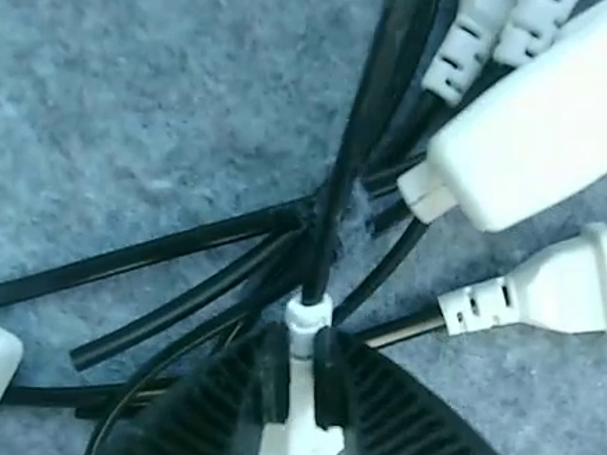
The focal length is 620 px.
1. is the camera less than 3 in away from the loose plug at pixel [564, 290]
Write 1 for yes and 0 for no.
0
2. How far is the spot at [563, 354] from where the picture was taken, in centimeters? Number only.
14
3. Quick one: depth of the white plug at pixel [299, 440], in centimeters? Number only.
13
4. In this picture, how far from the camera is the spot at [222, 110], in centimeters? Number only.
14
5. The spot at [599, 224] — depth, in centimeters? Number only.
13
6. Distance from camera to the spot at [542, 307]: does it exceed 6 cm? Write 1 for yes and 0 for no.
1
